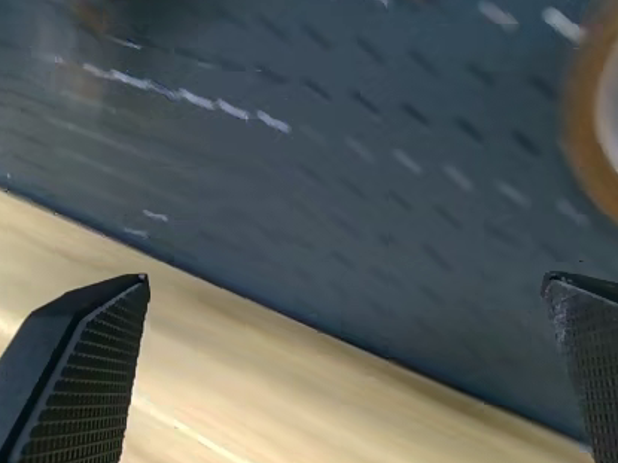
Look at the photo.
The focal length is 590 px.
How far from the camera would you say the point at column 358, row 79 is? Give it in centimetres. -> Close to 24.6 cm.
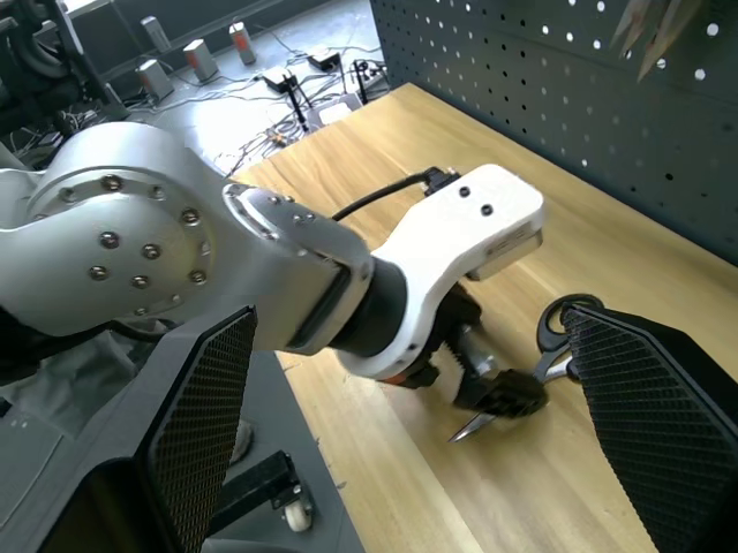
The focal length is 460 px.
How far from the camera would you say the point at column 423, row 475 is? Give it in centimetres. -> Close to 27.1 cm.
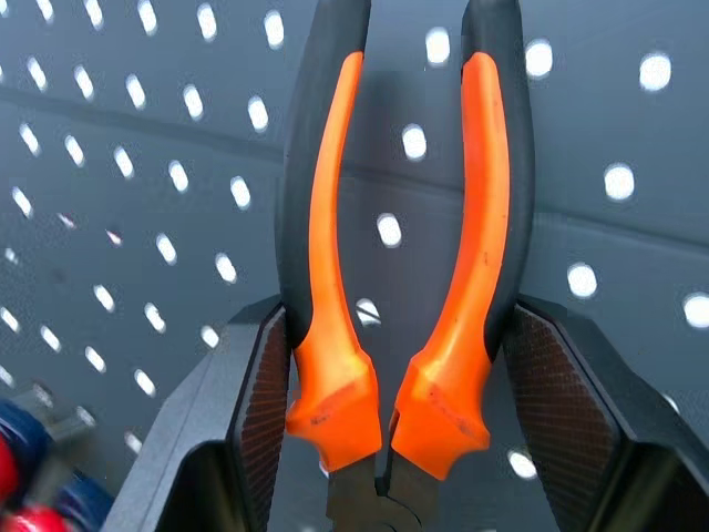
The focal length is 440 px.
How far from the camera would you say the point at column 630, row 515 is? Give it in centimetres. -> Close to 6.1 cm.
